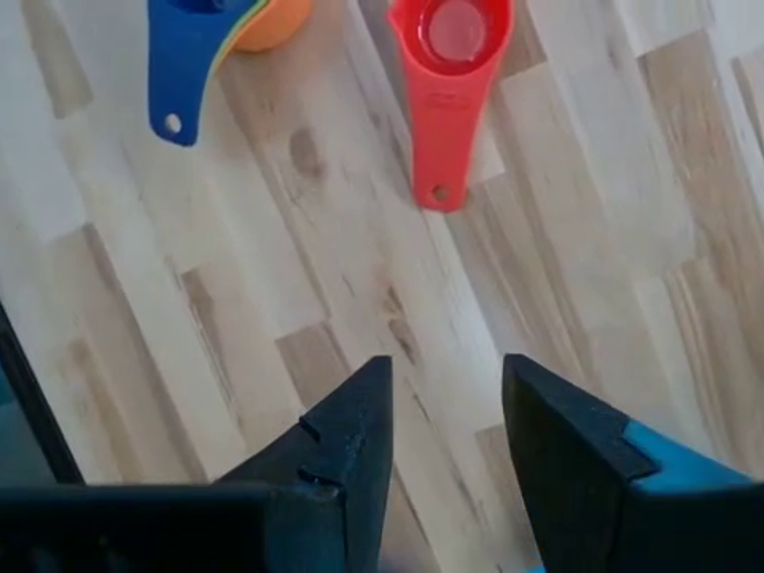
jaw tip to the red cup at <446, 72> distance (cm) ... 22.0
